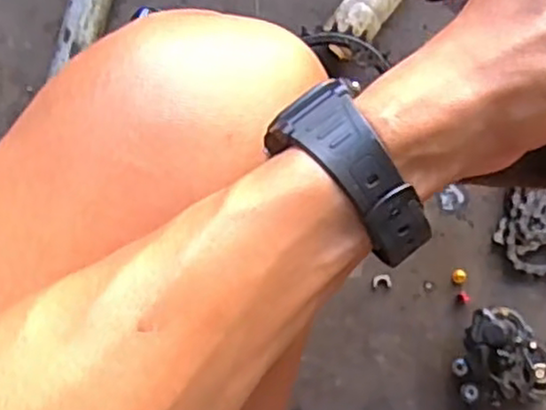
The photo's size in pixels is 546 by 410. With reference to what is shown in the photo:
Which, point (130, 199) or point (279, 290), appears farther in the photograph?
point (130, 199)

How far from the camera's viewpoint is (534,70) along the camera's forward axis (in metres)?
0.22

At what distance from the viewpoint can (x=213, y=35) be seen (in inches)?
11.35

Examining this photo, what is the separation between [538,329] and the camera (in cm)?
65.3

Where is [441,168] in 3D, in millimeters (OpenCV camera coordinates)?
(57, -12, 230)

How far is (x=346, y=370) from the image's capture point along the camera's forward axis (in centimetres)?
63.9

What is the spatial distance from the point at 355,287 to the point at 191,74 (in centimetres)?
39.5

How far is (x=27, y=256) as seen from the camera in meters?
0.27

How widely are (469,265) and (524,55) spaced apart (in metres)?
0.45

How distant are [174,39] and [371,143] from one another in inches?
4.14

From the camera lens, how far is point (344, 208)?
0.732 feet

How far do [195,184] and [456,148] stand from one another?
0.327ft

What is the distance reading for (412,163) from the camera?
226 millimetres

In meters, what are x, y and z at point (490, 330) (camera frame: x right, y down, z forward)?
(0.194, 0.112, 0.601)

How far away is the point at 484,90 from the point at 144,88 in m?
0.13

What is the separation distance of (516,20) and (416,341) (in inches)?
18.29

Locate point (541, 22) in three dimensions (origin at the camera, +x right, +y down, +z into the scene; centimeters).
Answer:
(8.4, -5.6, 21.6)

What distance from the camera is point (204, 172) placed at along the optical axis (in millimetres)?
269

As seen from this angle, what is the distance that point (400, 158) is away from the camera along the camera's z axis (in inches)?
8.82
